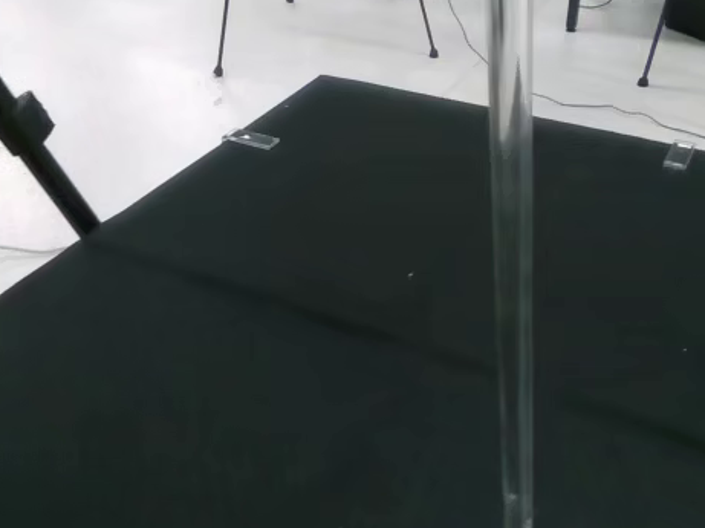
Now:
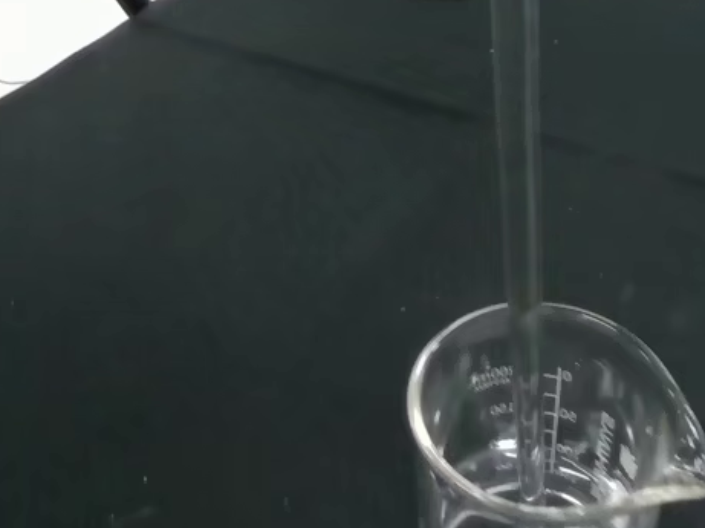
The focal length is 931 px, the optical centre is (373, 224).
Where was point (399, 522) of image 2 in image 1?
out of view
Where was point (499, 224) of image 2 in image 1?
[421, 445]
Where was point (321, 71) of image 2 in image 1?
[259, 293]
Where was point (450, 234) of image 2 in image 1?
[378, 457]
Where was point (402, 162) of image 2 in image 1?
[334, 385]
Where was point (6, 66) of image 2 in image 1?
out of view
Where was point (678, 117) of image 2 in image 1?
[572, 340]
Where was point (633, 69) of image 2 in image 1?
[533, 293]
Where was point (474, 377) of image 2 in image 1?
out of view
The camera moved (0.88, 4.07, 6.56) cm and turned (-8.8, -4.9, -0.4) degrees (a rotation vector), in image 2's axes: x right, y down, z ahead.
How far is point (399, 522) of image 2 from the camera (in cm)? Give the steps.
Same point in image 1: out of view, so can't triangulate
Estimated depth ≈ 32.5 cm
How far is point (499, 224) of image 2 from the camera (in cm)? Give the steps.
Same point in image 1: (421, 445)
Lens distortion: small
With the camera's turn undone = (421, 445) rotated by (8.8, 4.9, 0.4) degrees = (498, 300)
Shift in y = 300 − 224 = 76 px
Pixels from centre = 300 − 224 = 76 px
Depth = (focal length × move down − pixels from centre × move ahead) ÷ shift = (931 × 4.07 − 76 × 6.56) ÷ 76 = (3789.17 − 498.56) ÷ 76 = 3290.61 ÷ 76 = 43.3 cm
